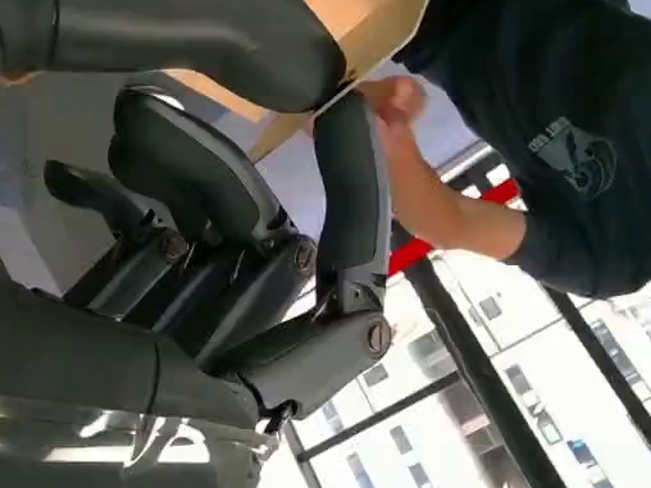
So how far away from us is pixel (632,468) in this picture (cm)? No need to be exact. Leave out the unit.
243
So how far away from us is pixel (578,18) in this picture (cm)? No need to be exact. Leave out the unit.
79
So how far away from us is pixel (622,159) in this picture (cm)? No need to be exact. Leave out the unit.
72
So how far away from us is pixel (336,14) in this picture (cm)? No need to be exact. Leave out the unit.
62
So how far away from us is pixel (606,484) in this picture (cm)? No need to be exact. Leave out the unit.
250
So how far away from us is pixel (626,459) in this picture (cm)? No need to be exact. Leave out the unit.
246
